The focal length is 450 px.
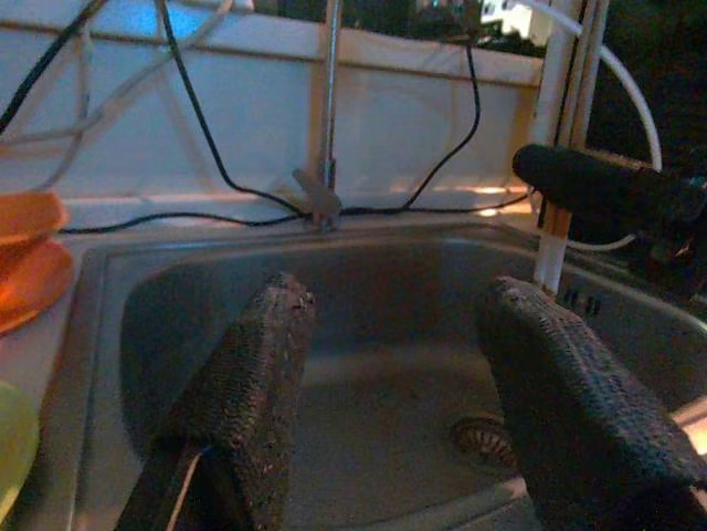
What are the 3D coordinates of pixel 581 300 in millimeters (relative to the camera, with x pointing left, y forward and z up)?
(-247, 489, -37)

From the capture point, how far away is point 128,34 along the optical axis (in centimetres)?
42.5

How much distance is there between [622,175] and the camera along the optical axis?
189 mm

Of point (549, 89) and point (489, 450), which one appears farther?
point (549, 89)

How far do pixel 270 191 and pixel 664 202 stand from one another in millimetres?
446

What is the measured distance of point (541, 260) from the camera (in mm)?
257

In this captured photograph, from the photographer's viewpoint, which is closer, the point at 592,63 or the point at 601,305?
the point at 592,63

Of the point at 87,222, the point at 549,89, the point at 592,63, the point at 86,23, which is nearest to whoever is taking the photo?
the point at 592,63

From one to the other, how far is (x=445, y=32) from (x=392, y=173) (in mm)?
191

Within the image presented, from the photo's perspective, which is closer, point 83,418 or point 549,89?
point 83,418

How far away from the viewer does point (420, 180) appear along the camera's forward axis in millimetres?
659

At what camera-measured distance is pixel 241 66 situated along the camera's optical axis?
0.486 meters

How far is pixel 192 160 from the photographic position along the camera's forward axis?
50.6 centimetres

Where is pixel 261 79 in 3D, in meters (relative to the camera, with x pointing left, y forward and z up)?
(0.104, 0.499, 0.207)

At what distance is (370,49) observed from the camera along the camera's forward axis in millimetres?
535

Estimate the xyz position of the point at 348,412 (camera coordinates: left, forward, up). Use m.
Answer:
(0.007, 0.510, -0.165)

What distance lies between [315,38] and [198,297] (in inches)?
12.18

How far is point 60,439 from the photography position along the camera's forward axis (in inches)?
8.19

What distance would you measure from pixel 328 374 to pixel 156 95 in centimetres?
36.1

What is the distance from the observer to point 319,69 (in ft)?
1.717

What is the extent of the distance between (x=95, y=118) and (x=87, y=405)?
1.072ft

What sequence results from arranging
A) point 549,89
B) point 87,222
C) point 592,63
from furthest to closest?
point 549,89 → point 87,222 → point 592,63

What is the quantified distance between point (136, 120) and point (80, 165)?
74 mm
